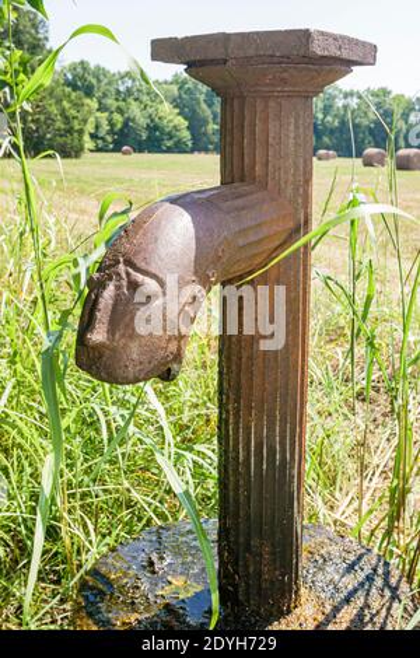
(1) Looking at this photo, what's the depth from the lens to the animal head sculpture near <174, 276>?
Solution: It's roughly 142.3 cm from the lens.
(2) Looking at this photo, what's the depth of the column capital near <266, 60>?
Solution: It's roughly 157.0 cm from the lens.
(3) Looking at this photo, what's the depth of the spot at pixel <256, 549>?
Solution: It's roughly 176.7 cm from the lens.
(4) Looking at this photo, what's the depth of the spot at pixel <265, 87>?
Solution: It's roughly 161.2 cm from the lens.
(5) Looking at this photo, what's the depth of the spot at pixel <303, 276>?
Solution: It's roughly 170.6 cm from the lens.
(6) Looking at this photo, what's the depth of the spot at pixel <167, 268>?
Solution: It's roughly 141.7 cm from the lens.
